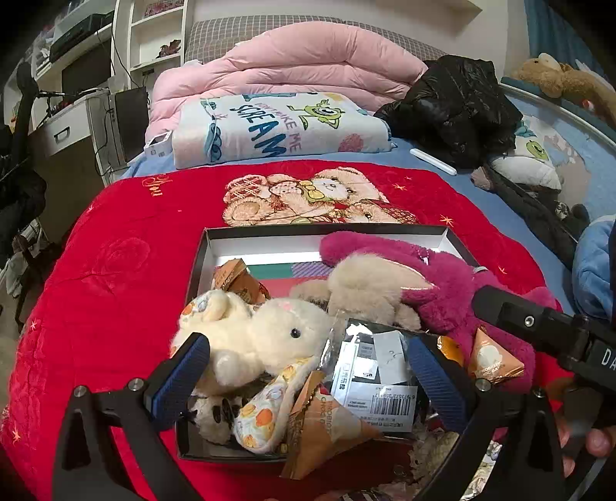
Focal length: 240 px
How far would I have to move to get from the shallow black box at (327, 229) to the beige plush at (366, 281) in a straight line? Answer in a sentence. Answer: I get 0.112m.
Range to the black barcode packet at (376, 369)? Answer in a sentence. Answer: I'd say 0.130m.
How far is the beige plush at (366, 281) from where the picture was taken? Tell me briefly. Answer: About 0.160m.
Measured from the camera, is the black jacket at (454, 104) farther than the orange snack pouch at (323, 427)? Answer yes or no. Answer: Yes.
0.56m — is the shallow black box at (327, 229) closer than that to the camera? Answer yes or no. Answer: Yes.
